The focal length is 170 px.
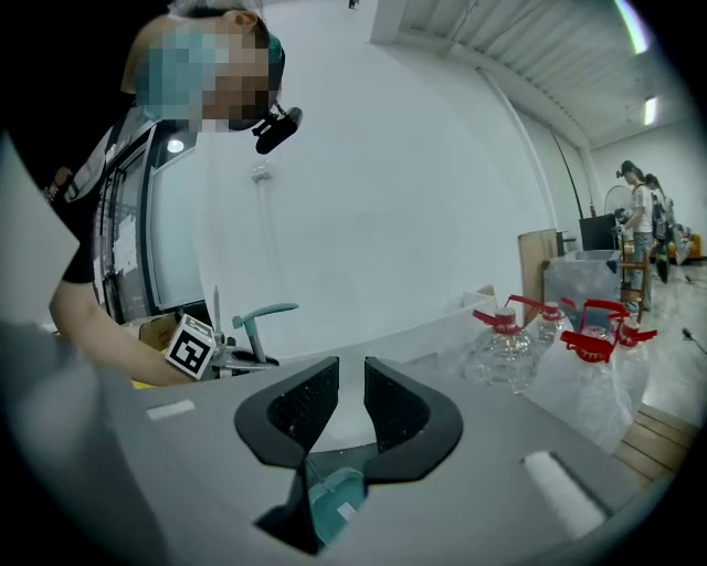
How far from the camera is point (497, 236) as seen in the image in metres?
0.75

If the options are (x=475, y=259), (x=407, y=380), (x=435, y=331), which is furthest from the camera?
(x=475, y=259)

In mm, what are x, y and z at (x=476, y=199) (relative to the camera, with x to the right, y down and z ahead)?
(675, -416, 731)

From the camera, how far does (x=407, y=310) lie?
2.343 ft

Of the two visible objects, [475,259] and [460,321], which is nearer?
[460,321]

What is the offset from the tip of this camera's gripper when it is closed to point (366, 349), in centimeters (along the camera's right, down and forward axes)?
(5.1, 16.8, 37.2)

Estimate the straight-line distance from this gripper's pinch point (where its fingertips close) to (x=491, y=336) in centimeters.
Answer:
53.0

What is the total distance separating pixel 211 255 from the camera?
2.039 feet

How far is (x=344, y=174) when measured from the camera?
2.167ft

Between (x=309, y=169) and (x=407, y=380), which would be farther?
(x=309, y=169)

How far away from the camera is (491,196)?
742 mm

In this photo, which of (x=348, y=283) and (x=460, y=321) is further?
(x=348, y=283)

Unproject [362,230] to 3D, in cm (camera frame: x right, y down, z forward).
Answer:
(4.7, -19.2, 68.0)

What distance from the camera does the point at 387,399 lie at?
0.271 feet

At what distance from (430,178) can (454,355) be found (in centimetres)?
78.1

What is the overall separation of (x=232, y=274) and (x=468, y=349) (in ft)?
3.25

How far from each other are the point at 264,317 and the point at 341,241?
18.18 inches

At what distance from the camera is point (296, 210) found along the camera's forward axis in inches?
25.65

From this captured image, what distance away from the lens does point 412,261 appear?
706mm

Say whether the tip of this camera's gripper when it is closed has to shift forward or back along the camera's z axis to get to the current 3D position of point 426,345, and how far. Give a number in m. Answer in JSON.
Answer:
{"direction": "forward", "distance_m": 0.390}

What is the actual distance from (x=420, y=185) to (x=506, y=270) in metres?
0.71

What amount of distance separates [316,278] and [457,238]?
2.269 feet

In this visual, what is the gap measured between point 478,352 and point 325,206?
76.8cm

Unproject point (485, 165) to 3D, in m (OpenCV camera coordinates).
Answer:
(0.807, -0.672, 0.733)

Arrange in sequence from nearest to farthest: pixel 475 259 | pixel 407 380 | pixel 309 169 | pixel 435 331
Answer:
pixel 407 380
pixel 435 331
pixel 309 169
pixel 475 259

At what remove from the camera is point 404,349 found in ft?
1.61

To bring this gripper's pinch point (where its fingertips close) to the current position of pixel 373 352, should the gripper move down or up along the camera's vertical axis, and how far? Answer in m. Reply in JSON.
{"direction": "down", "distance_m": 0.177}
